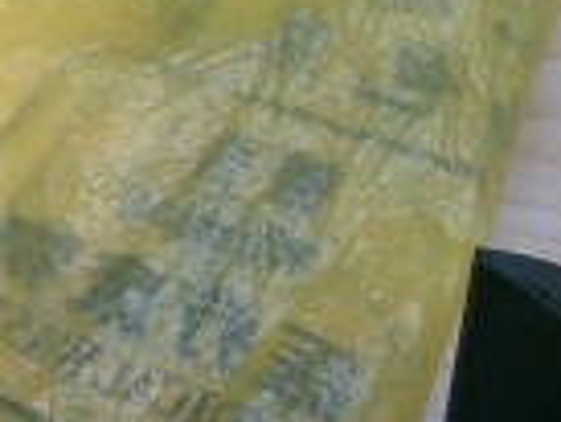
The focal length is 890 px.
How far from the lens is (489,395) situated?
0.096 metres

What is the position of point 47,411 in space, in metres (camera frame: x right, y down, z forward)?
(-0.030, 0.026, 0.113)

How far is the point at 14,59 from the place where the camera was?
14.5 cm

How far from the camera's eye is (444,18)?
0.534ft

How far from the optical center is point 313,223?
0.451 ft

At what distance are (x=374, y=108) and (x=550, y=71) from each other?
5.2 cm

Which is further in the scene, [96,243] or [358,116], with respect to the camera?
[358,116]

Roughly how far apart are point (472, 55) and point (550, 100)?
29mm

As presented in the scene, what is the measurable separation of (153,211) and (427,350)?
0.141ft

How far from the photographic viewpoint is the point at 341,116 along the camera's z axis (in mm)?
149

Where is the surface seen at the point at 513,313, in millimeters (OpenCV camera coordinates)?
(21, 10, 93)

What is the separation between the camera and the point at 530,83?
167 mm

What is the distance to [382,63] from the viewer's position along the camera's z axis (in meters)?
0.156

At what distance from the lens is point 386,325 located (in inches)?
5.12

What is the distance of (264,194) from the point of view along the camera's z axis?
0.455ft

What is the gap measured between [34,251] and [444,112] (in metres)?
0.069

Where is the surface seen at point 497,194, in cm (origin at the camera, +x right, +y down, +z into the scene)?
(3.5, -0.3, 16.3)

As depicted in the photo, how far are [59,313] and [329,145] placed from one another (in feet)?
0.167

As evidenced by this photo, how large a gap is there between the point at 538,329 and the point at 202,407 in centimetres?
4.6
